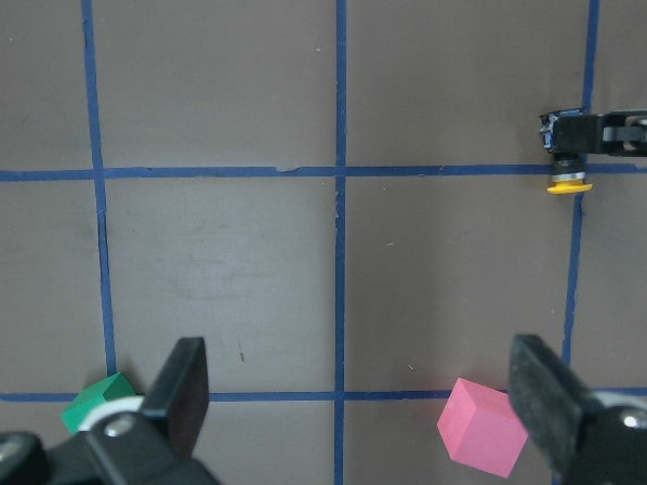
Q1. Which way, right or left in the camera's view, would the green cube near (111, 388) move if kicked on the side turned toward the pink cube near (484, 435)?
A1. left

Q2. To line the green cube near (111, 388) up horizontally with the pink cube near (484, 435) in the image, which way should it slide, right or left?
A2. right

